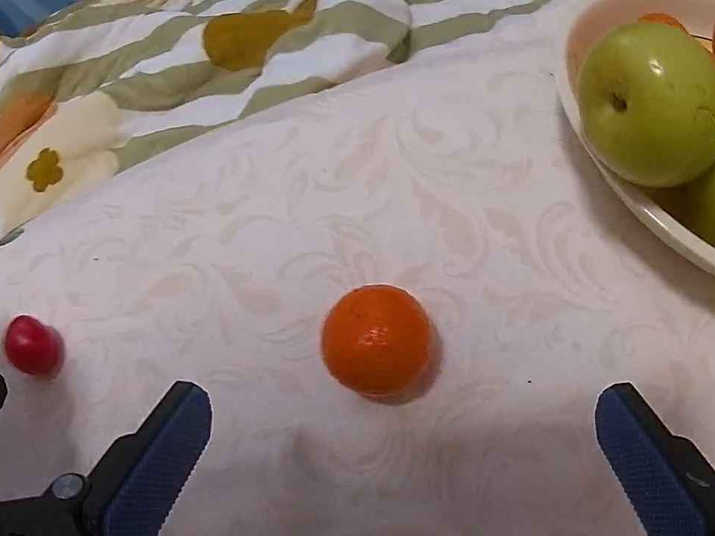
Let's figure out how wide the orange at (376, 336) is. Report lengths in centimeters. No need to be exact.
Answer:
Approx. 4 centimeters
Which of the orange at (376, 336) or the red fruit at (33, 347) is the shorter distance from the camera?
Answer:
The orange
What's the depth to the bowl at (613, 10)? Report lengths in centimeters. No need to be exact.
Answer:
Approx. 20 centimeters
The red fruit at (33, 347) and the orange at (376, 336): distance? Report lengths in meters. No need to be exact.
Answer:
Approx. 0.18 meters
